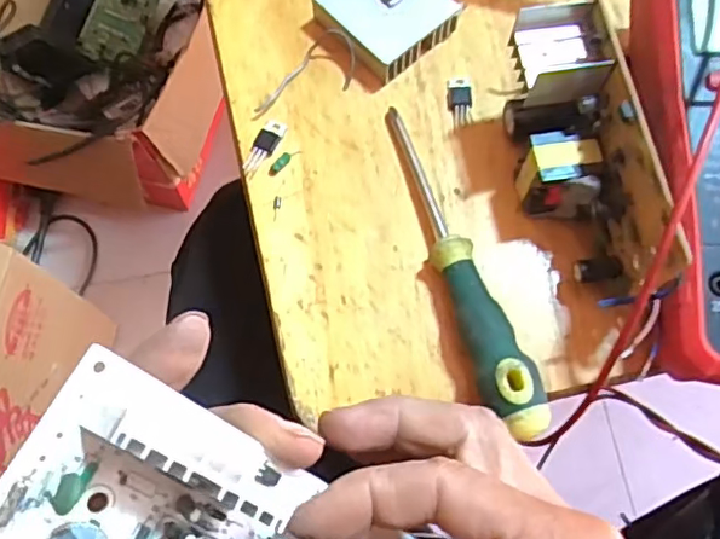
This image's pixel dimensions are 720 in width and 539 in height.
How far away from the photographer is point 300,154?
0.326 m

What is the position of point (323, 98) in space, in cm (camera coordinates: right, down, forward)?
(-1.7, -8.1, 33.5)

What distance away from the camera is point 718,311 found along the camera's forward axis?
0.257 metres

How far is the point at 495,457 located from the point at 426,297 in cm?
8.4

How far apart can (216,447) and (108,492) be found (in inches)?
1.28

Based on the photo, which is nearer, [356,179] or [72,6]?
[356,179]

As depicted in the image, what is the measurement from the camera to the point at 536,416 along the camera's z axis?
0.260m

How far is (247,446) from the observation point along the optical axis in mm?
223

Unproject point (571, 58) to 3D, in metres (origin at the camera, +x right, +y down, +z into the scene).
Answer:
(0.083, -0.083, 0.279)

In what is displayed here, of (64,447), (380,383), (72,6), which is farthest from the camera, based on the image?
(72,6)

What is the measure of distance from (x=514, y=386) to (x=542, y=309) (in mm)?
50

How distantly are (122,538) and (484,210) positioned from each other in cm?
19.6

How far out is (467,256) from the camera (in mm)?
290

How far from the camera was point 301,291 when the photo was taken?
0.999 ft

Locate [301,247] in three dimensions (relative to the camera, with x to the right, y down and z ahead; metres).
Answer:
(-0.026, -0.010, 0.311)

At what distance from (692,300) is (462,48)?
6.32 inches

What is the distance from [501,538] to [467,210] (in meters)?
0.154

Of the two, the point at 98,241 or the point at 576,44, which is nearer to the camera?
the point at 576,44

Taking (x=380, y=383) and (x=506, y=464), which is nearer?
(x=506, y=464)

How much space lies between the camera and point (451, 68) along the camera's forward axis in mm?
336

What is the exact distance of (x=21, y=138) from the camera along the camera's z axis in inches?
29.58

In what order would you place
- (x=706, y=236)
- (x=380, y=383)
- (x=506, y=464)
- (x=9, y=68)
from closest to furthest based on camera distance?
1. (x=506, y=464)
2. (x=706, y=236)
3. (x=380, y=383)
4. (x=9, y=68)

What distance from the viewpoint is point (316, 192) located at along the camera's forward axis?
319mm
